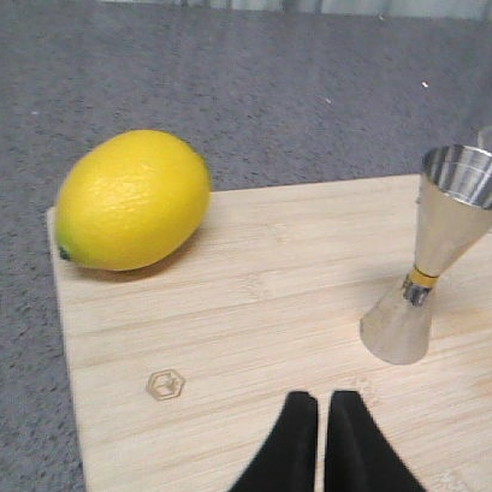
Input: If a spotlight sweeping sideways lit the lemon @ (134, 197) first and then the jigger @ (470, 189), which way was it moving, left or right?
Output: Right.
Input: From the middle of the image, which direction, right or left, should a sideways sweep go so that it meets the lemon @ (134, 197) on its way to the border?
Output: Left.
